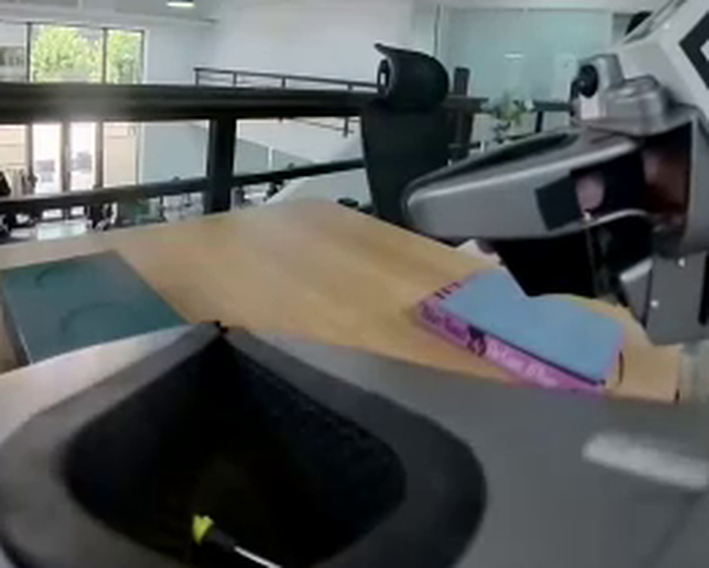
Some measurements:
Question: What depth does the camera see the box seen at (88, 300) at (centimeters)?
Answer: 37.2 cm

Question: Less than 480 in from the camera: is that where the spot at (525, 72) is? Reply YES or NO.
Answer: YES

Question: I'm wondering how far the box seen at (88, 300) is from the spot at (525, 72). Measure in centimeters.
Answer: 624.1 cm

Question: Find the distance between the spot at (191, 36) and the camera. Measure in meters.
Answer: 5.028 m

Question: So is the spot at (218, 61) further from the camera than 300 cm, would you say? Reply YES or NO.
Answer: YES

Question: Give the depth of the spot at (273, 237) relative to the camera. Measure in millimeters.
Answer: 787 mm

